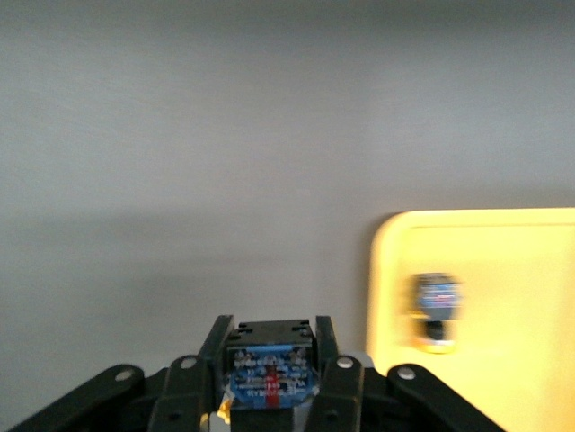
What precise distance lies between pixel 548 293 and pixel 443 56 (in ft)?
0.892

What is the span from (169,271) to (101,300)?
0.259 ft

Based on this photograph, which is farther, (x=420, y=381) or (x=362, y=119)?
(x=362, y=119)

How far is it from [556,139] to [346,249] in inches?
9.03

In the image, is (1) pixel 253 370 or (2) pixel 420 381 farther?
(1) pixel 253 370

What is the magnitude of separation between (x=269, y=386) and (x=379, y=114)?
268 millimetres

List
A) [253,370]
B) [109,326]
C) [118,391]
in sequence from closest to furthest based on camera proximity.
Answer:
[118,391], [253,370], [109,326]

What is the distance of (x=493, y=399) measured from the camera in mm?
397

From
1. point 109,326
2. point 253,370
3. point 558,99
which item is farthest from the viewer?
point 109,326

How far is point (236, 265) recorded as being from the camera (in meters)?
0.355

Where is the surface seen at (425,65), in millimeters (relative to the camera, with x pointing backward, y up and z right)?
(-317, 139, 124)

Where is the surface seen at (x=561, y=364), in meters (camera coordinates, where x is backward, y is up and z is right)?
(-0.388, -0.165, 0.305)

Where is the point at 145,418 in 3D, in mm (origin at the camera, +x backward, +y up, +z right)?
(-105, -61, -44)

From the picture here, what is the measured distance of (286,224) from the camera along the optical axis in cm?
34.6

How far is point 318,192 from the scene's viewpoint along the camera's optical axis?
34.0 centimetres

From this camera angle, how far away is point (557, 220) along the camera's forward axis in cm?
32.3

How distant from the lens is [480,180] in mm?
341

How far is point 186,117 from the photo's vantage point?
1.058ft

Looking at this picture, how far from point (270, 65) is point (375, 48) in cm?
9.6

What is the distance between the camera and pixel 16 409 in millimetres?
386

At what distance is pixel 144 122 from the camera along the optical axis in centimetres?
32.3

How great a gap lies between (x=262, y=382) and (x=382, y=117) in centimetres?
26.7

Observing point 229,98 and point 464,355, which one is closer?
point 229,98
